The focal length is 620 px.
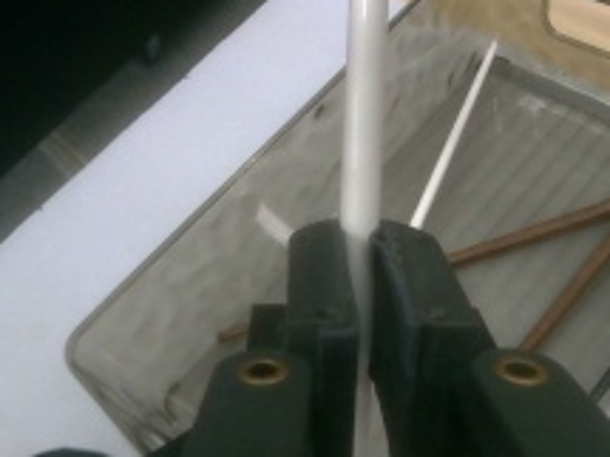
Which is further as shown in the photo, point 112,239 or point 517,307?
point 112,239

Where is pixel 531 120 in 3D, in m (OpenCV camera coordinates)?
(0.116, -0.055, 0.314)

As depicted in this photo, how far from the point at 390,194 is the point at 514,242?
2.70 inches

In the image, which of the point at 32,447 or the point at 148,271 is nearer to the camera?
the point at 148,271

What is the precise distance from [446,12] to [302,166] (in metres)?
0.10

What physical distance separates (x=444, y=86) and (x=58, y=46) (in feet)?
3.07

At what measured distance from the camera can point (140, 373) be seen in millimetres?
273

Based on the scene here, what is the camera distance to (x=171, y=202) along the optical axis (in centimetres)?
35.6

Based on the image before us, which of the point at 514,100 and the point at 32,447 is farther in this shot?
the point at 514,100

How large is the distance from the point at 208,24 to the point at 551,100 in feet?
4.26

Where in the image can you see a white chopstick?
(361,58)

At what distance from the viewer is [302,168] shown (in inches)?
11.07

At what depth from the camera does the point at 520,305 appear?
0.878 ft

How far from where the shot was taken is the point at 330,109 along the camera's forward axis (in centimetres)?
27.2

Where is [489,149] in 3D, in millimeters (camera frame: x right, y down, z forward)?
(94, -40, 313)

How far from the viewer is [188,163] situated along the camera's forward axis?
368 millimetres

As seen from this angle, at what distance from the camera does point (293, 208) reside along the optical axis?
292 millimetres

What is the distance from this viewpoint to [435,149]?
322mm
